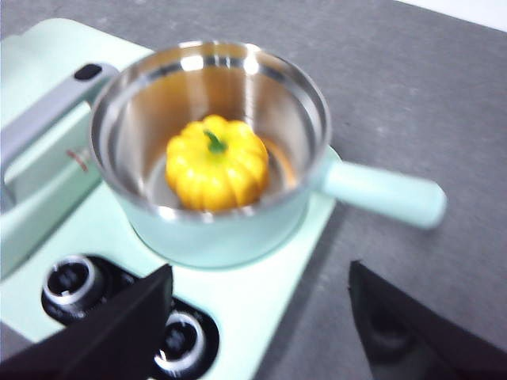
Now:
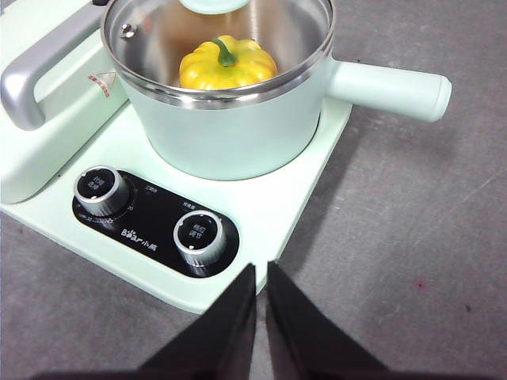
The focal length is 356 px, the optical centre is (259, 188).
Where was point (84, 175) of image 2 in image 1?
[55, 268]
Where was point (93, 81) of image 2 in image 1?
[70, 157]
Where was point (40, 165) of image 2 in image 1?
[8, 251]
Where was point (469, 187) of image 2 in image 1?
[453, 270]
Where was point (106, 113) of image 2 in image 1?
[84, 186]
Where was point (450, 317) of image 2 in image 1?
out of view
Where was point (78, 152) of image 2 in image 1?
[51, 229]
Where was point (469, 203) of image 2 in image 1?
[452, 288]
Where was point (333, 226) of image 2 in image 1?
[316, 309]
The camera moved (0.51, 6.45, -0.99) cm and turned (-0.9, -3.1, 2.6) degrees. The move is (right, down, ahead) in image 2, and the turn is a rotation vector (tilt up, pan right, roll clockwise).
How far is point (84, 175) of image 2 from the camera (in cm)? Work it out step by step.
In image 1: (55, 268)
Lens distortion: small
Corrected for the turn = (55, 268) rotated by (0.9, 3.1, -2.6) degrees = (84, 268)
Disparity in y = 268 − 175 = 93 px
Pixels from centre = 268 − 188 = 80 px
Depth = (focal length × move down − pixels from centre × move ahead) / disparity = (356 × 6.45 − 80 × (-0.99)) / 93 = (2296.2 − (-79.2)) / 93 = 2375.4 / 93 = 25.5 cm
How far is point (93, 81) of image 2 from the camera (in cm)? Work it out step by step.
In image 1: (70, 157)
Lens distortion: small
Corrected for the turn = (70, 157) rotated by (0.9, 3.1, -2.6) degrees = (93, 160)
Disparity in y = 160 − 81 = 79 px
Pixels from centre = 160 − 188 = -28 px
Depth = (focal length × move down − pixels from centre × move ahead) / disparity = (356 × 6.45 − (-28) × (-0.99)) / 79 = (2296.2 − 27.72) / 79 = 2268.48 / 79 = 28.7 cm
